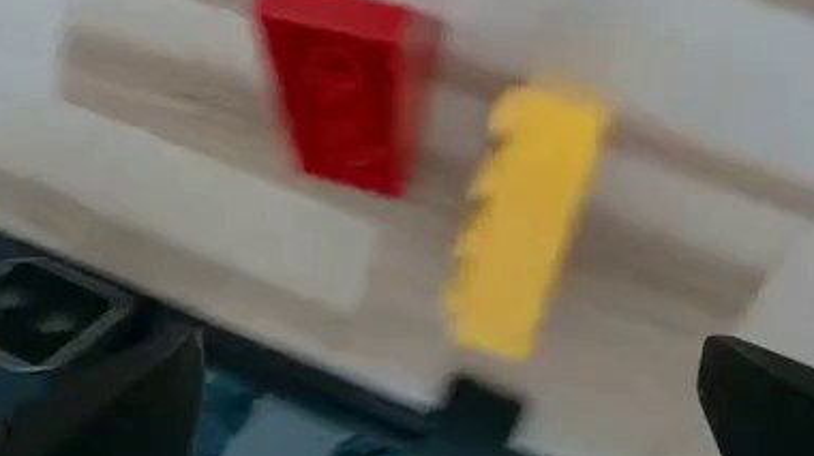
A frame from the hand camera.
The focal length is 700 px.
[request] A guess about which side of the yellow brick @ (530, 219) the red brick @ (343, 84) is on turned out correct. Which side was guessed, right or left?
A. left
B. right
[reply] A
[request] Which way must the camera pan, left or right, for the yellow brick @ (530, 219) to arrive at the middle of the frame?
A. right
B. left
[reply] A
